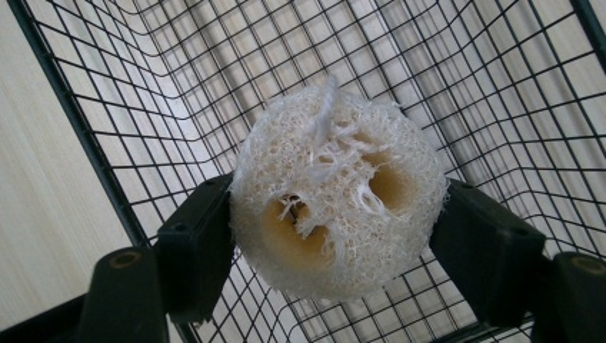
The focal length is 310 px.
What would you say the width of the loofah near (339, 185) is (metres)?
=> Approximately 0.050 metres
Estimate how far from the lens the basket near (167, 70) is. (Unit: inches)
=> Approximately 6.8 inches
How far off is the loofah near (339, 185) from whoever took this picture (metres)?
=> Approximately 0.070 metres
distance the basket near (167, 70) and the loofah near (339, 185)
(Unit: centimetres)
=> Approximately 14.6 centimetres
